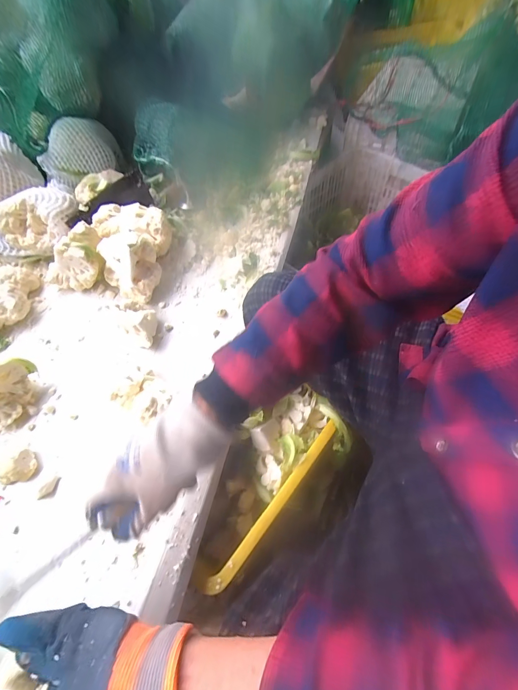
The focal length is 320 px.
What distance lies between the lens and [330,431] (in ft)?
1.755

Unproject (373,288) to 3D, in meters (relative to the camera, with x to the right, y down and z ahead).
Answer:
(0.095, -0.046, 0.264)

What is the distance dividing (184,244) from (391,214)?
0.511 metres

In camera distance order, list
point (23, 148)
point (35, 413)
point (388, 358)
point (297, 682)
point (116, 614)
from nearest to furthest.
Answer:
point (297, 682) → point (116, 614) → point (388, 358) → point (35, 413) → point (23, 148)

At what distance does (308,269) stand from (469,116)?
3.576 ft

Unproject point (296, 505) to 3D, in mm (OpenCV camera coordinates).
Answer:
(82, 348, 693)

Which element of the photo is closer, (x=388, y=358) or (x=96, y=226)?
(x=388, y=358)

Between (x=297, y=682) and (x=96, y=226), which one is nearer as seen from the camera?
(x=297, y=682)

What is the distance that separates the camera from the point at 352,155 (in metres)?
1.155

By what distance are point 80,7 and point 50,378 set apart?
2.332 feet

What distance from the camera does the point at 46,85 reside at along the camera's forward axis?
653mm

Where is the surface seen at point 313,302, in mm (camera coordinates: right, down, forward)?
(48, -37, 280)

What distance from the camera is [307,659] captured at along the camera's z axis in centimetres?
24.7

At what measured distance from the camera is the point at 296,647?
256mm

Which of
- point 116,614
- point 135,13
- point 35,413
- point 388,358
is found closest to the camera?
point 116,614

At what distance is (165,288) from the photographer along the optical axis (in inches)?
24.76

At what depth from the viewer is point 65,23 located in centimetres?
61.1

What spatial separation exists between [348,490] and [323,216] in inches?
34.64

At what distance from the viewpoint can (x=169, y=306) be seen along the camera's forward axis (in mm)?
604

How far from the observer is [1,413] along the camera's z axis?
0.466 meters

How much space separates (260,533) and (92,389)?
1.108 feet

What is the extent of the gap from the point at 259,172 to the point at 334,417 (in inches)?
25.27

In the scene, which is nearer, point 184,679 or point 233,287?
point 184,679
